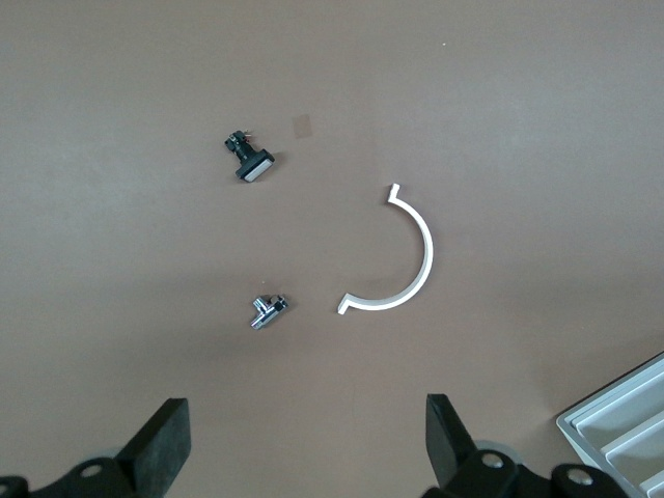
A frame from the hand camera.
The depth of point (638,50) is 52 cm.
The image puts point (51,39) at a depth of 54 cm.
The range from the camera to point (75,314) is 59 cm.
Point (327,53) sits 53 cm from the camera.
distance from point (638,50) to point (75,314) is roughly 86 cm
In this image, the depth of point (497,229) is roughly 56 cm.
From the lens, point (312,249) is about 57 cm away.
